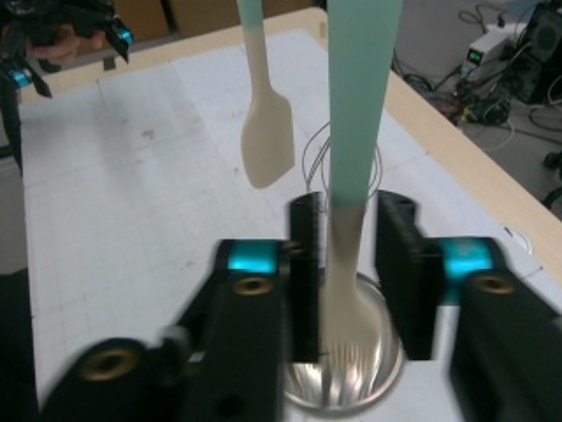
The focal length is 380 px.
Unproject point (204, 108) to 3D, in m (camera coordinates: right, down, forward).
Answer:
(-0.117, -0.159, 0.599)

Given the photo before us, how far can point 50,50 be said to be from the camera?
467 millimetres

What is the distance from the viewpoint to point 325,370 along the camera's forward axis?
346 millimetres

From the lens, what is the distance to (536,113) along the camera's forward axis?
1.47 metres

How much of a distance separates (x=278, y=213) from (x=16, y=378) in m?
0.39

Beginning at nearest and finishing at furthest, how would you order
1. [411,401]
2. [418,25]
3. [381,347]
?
[411,401] < [381,347] < [418,25]

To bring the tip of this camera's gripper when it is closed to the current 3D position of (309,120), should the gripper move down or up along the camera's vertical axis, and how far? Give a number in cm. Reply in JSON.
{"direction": "up", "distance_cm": 14.0}

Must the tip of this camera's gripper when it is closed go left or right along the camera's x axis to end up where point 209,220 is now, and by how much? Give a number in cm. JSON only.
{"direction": "left", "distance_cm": 10.2}

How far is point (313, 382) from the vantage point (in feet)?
1.12

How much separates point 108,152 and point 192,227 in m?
0.19

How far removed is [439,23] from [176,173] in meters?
1.95

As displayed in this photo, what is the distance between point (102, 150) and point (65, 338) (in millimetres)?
270

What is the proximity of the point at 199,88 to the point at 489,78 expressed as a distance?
1.41 metres

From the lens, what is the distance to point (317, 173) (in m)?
0.50

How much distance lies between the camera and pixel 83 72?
0.71m

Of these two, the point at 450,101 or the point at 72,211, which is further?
the point at 450,101

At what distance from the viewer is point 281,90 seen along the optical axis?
0.61 meters

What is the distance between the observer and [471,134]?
1.42 metres

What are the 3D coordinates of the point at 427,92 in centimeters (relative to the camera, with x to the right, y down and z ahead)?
(62.5, -50.5, 157.7)

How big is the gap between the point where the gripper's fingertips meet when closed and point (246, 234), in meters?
0.34

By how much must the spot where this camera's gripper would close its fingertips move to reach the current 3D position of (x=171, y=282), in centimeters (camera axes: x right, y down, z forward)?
(-13.4, 7.0, 30.8)

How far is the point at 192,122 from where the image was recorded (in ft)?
1.90

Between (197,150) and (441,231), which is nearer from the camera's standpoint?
(441,231)

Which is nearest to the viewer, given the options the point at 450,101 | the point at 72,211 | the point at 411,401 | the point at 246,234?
the point at 411,401

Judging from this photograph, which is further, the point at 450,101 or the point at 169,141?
the point at 450,101

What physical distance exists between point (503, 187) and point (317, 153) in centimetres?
24.8

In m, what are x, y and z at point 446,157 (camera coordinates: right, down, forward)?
(0.229, -0.074, 0.510)
